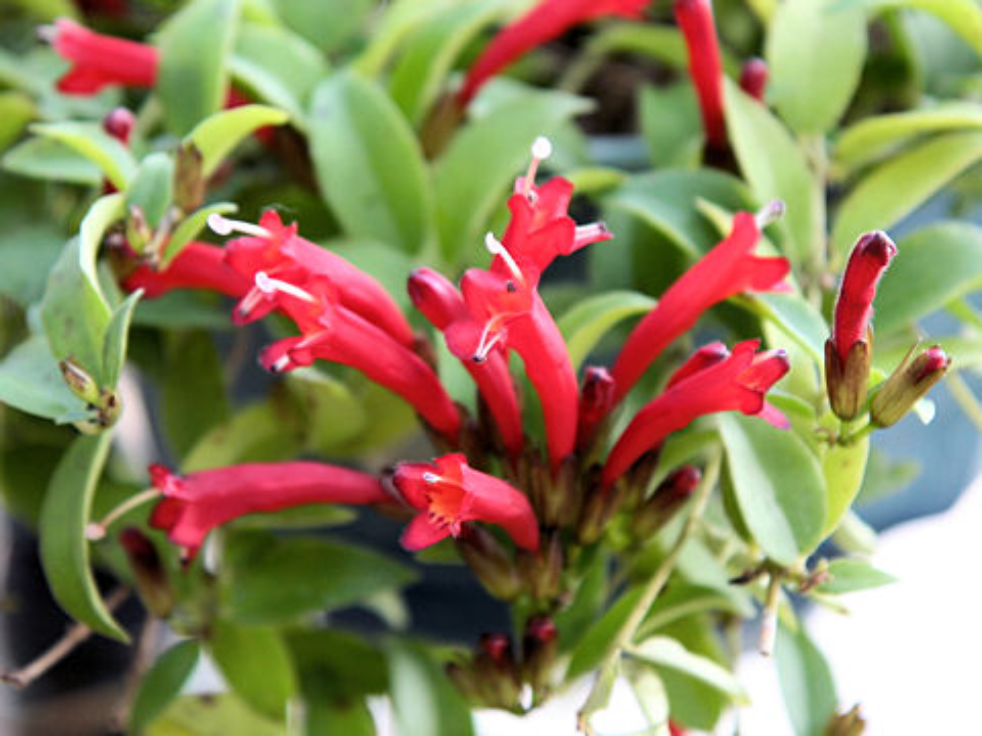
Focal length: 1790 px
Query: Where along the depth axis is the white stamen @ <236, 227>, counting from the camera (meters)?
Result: 0.358
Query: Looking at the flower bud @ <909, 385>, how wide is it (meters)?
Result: 0.007
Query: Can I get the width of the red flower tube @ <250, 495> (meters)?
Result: 0.010
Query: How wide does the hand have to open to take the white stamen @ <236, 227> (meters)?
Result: 0.002
